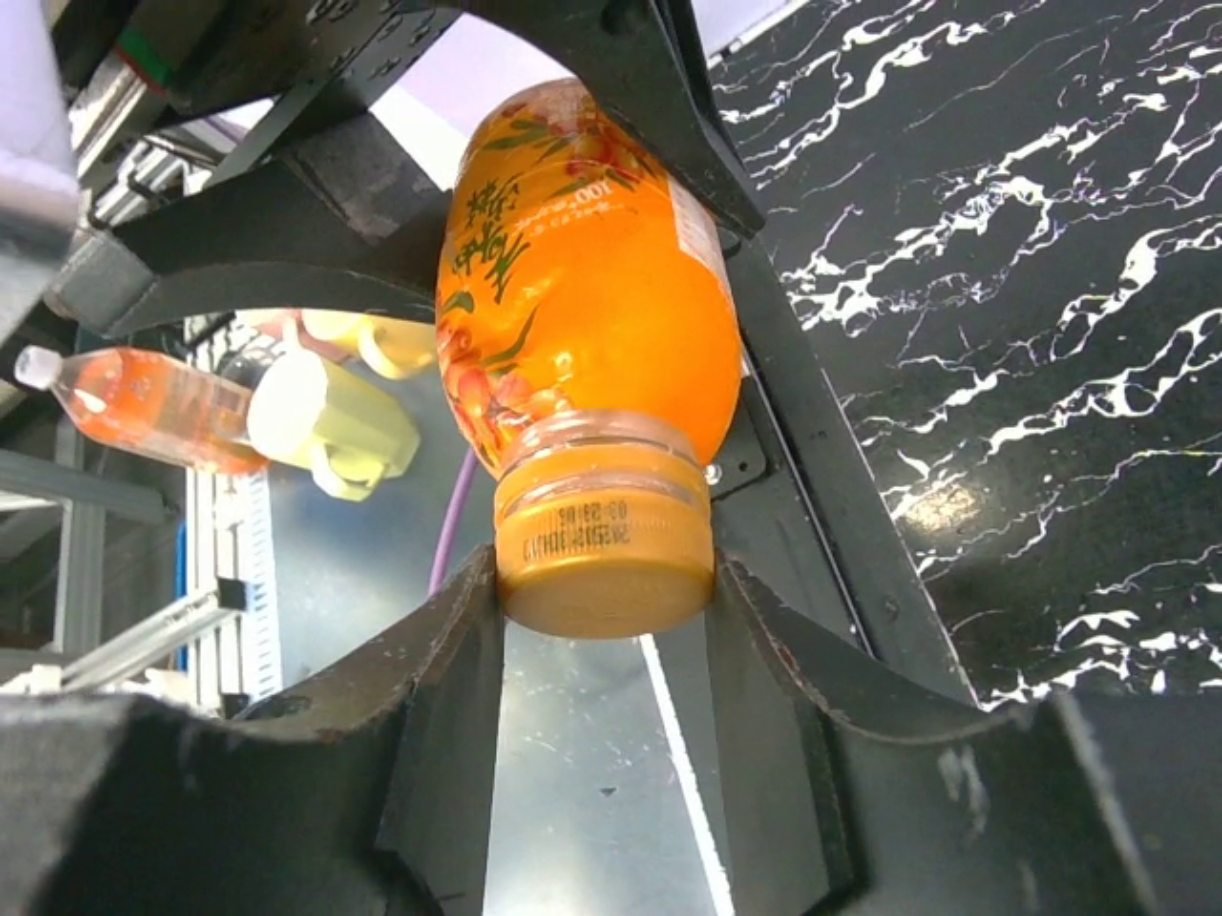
Q: Is a gripper opening of 1 inch too small to fit around the orange bottle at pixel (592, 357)? Format: JSON
A: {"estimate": true}
Q: is the orange bottle left or right of the small white round cap at pixel (41, 363) in this picture? Format: JSON
A: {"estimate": "right"}
Q: If the small white round cap at pixel (41, 363) were pushed to the orange bottle, would it move closer to the viewer or farther from the viewer? Format: JSON
A: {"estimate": "closer"}
